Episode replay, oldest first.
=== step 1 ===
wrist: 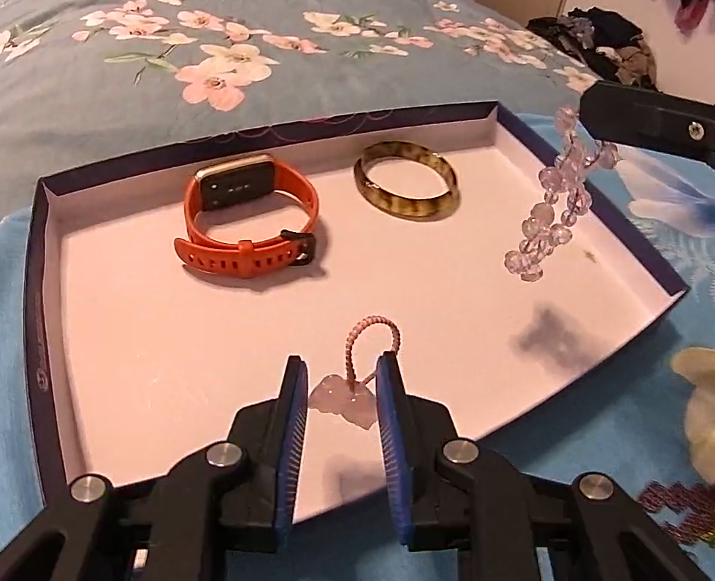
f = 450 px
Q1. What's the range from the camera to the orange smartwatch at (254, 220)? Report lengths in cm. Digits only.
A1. 22.3

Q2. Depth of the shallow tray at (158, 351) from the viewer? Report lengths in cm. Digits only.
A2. 17.0

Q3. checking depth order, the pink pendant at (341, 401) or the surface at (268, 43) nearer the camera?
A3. pink pendant at (341, 401)

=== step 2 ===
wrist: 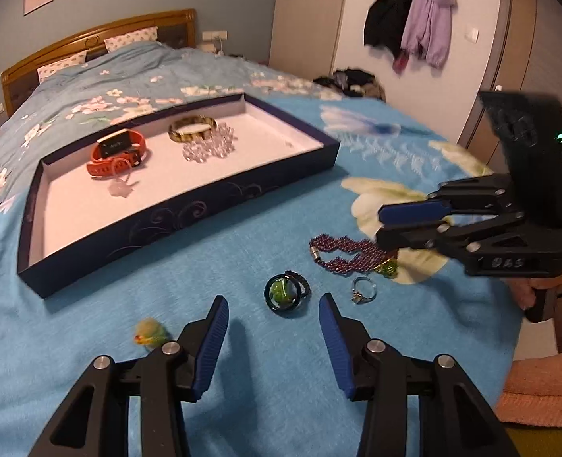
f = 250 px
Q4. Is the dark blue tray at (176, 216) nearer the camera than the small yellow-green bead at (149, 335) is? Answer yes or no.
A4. no

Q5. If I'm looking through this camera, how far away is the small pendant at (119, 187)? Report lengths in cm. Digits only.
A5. 19.2

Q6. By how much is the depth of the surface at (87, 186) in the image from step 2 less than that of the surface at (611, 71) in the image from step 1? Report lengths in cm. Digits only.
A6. 106.2

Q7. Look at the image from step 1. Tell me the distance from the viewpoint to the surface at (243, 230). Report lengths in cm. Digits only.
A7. 21.8

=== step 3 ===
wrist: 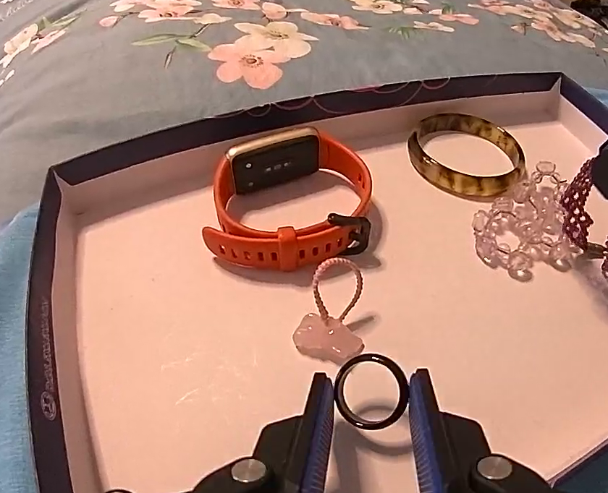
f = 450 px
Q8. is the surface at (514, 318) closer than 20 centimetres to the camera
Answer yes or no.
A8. yes

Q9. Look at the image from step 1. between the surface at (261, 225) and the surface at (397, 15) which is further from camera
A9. surface at (397, 15)

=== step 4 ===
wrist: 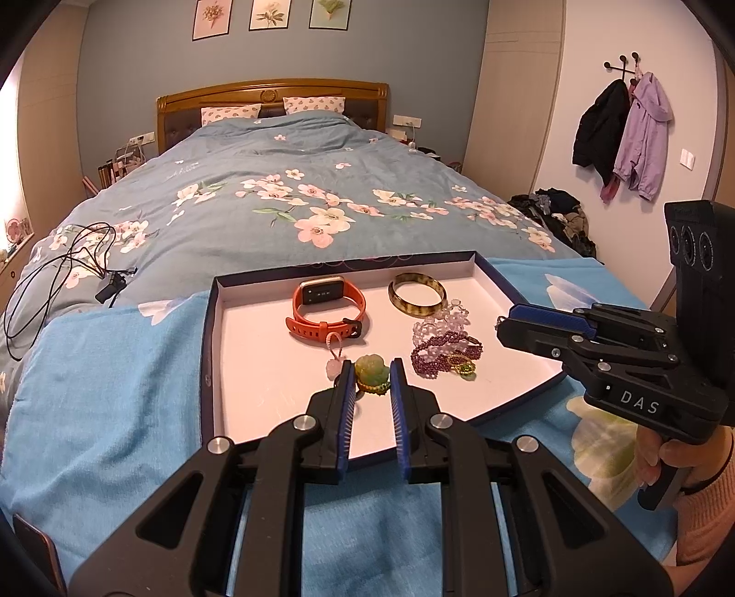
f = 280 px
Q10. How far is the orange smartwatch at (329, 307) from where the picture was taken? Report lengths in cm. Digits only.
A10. 26.7

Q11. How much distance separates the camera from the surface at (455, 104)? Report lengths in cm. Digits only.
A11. 203.0

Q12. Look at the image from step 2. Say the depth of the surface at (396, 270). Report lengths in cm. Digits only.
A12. 16.8

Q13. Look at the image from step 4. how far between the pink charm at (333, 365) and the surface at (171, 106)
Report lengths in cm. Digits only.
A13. 233.6

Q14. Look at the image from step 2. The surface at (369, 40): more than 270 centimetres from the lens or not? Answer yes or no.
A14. no

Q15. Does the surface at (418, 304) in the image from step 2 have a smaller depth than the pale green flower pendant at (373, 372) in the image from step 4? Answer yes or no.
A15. no

